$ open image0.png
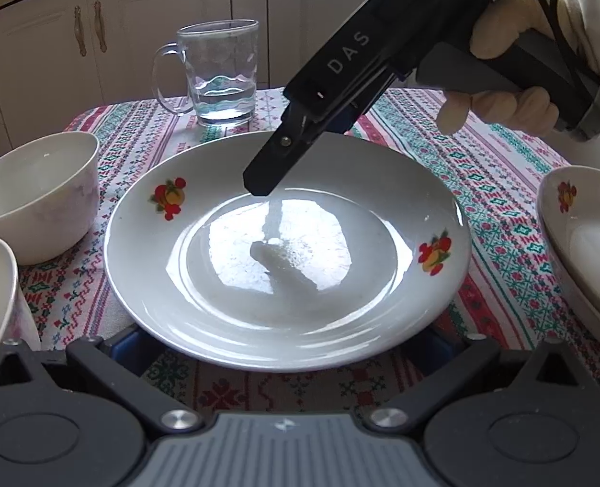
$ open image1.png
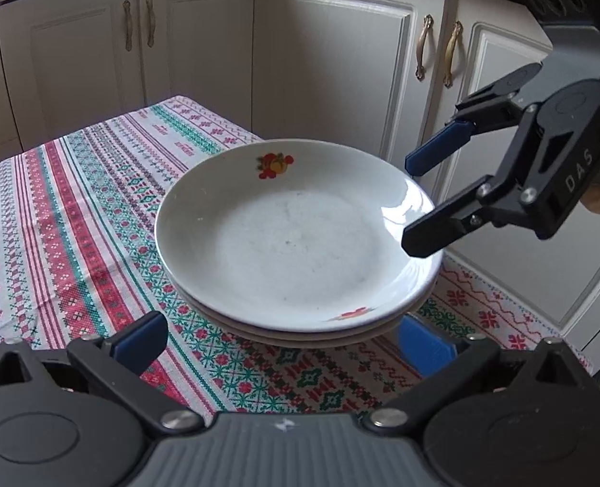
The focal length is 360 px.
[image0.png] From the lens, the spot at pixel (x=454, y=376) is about 3 inches away.
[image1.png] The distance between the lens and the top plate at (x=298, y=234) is 10 inches.
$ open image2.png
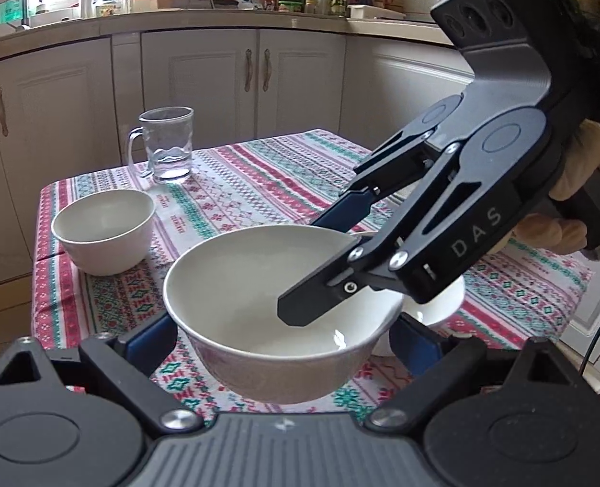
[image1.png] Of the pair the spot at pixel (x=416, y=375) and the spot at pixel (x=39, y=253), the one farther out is the spot at pixel (x=39, y=253).
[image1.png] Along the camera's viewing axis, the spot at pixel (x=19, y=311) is 8 inches out.
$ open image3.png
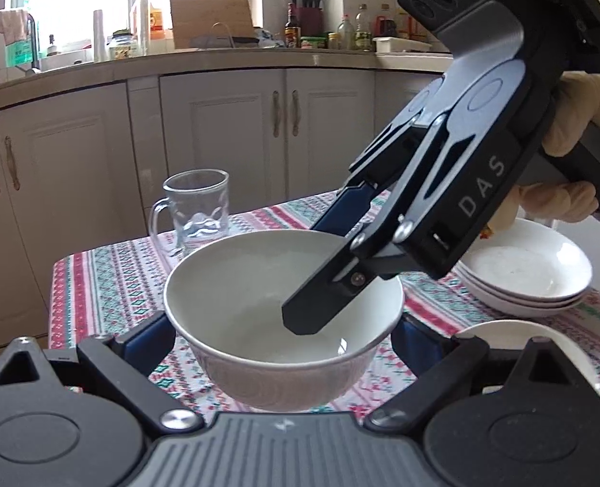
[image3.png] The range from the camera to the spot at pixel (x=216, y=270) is 7 inches.
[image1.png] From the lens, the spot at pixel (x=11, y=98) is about 24 inches away.
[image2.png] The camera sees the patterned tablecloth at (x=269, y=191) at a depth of 19 inches.
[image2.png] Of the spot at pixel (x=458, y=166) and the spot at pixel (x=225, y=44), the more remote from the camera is the spot at pixel (x=225, y=44).
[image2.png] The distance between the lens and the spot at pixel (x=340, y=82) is 51 inches.
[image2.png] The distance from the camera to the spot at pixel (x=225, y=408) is 8 inches.
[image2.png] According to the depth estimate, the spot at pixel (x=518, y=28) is 4 inches from the camera.
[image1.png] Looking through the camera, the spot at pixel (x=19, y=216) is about 11 inches away.
